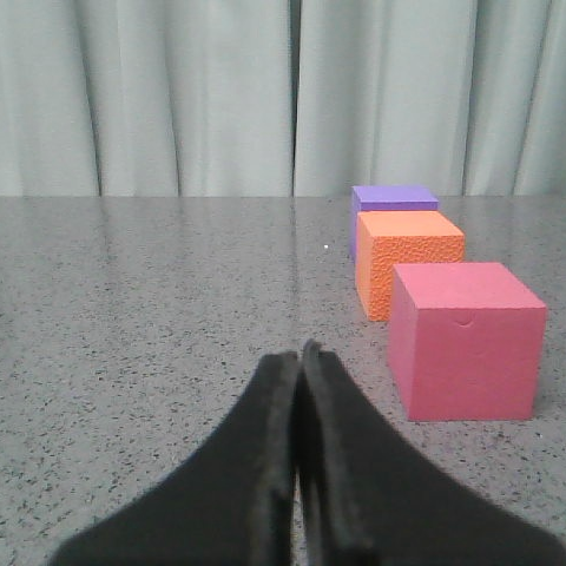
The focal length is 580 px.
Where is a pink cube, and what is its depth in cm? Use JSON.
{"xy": [466, 323], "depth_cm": 27.1}
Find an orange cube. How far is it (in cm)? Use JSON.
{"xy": [393, 236], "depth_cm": 37.4}
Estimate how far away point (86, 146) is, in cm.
67.6
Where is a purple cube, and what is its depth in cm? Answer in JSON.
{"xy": [376, 197], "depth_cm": 46.9}
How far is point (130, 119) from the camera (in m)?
0.66
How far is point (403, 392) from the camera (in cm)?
29.7
